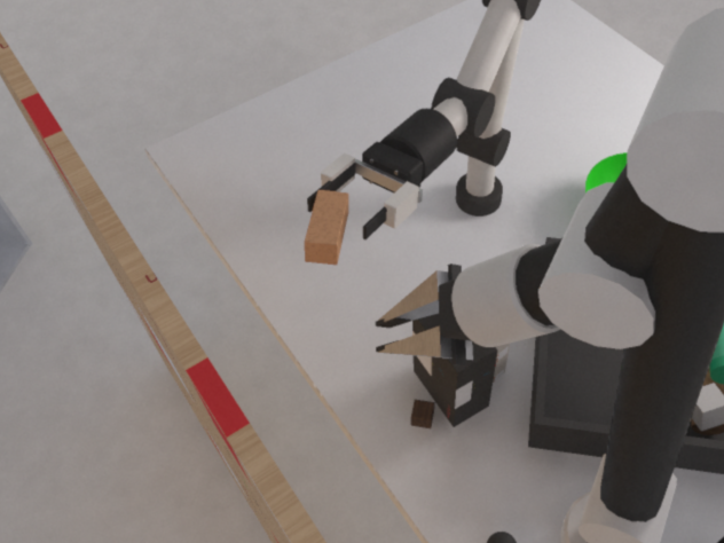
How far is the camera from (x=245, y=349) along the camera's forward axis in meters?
1.890

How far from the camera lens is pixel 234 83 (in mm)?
2471

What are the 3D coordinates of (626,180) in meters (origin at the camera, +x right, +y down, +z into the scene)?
(0.160, -0.055, 0.452)

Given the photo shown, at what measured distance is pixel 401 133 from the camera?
0.869 meters

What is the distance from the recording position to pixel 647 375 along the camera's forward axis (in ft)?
1.834

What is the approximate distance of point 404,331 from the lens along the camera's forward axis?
3.679 ft

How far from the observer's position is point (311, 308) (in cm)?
115.6

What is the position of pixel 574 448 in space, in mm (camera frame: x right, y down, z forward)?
(278, 231, 981)

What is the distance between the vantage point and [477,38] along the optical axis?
96.8 cm

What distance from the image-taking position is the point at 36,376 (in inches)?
74.32

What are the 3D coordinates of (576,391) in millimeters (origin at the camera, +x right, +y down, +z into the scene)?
(298, 166, 1043)

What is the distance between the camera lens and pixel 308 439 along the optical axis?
1741mm
